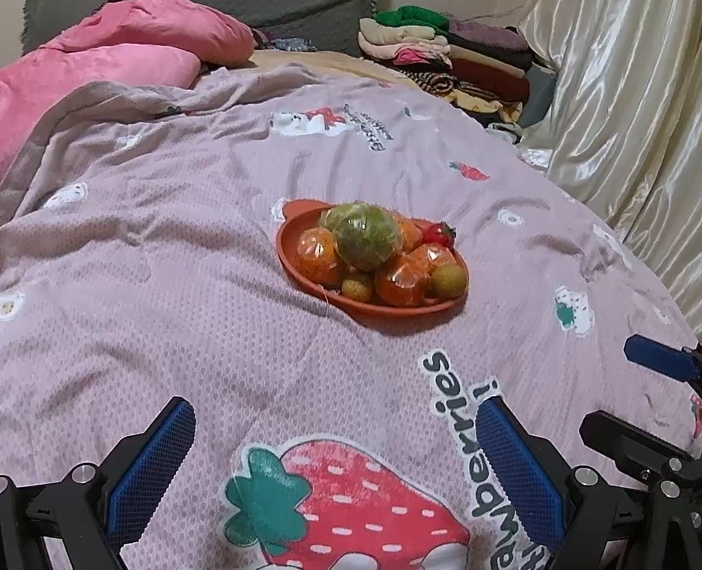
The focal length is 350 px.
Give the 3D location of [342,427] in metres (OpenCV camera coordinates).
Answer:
(-0.004, 0.077, 0.179)

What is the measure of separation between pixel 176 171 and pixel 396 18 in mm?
1751

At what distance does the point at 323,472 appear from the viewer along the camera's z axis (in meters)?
0.16

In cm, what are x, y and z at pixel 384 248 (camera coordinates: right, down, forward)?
(2.3, -2.4, 23.4)

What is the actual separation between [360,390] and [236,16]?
2.06 meters

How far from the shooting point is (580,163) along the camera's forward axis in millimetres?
1244

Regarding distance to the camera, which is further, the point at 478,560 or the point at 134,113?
the point at 134,113

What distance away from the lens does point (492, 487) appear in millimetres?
169

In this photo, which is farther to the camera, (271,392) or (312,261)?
(312,261)

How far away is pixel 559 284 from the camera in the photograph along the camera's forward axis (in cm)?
32.0

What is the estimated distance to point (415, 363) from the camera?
0.736 feet

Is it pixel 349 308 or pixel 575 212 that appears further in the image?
pixel 575 212

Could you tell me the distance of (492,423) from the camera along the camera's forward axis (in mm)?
98

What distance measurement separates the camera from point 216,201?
0.890 ft

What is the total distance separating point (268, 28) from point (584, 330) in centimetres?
203.4

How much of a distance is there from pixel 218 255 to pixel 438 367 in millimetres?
182

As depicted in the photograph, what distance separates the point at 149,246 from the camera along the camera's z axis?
0.25m

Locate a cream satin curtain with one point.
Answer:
(664, 92)
